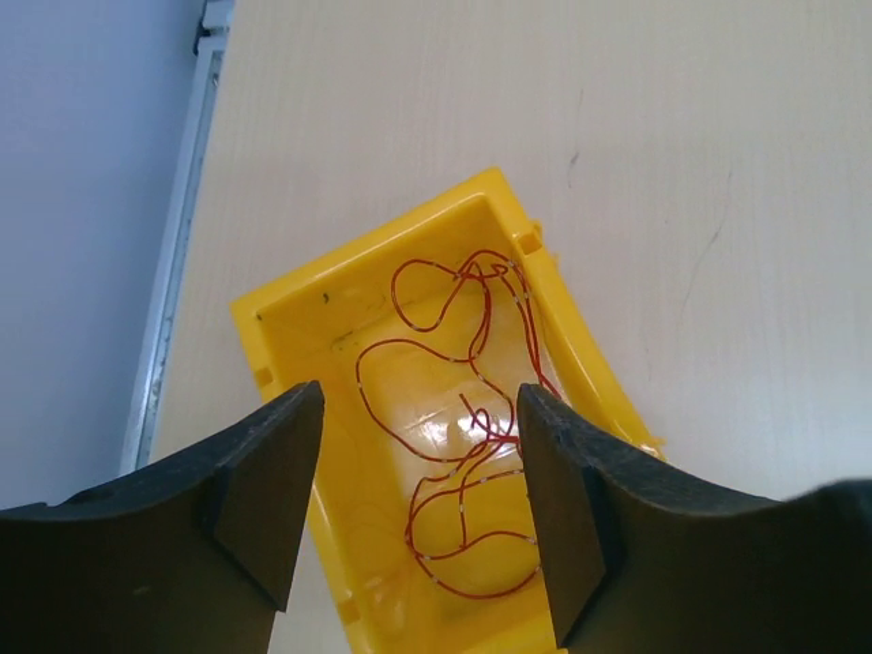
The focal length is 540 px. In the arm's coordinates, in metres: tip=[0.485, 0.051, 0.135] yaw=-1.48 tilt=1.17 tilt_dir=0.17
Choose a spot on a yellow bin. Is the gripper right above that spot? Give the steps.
Yellow bin: pixel (307, 326)
Going straight down, the gripper lands at: (473, 430)
Error right in the image ≈ -0.066 m
Error up in the image ≈ 0.042 m
Image right, in the arm's axes = (cos(yaw), sin(yaw)) = (cos(-1.48), sin(-1.48)) = (0.091, -0.996)
Image up, in the arm's axes = (-sin(yaw), cos(yaw)) = (0.996, 0.091)
Move = error right · image right + error up · image up = -0.066 · (0.091, -0.996) + 0.042 · (0.996, 0.091) = (0.036, 0.070) m
Goal = tip + move = (0.485, 0.051) + (0.036, 0.070) = (0.521, 0.121) m
Distance to move = √(0.036² + 0.070²) = 0.079 m
Lined up (within 0.02 m)? 0.079 ≥ 0.02, so no
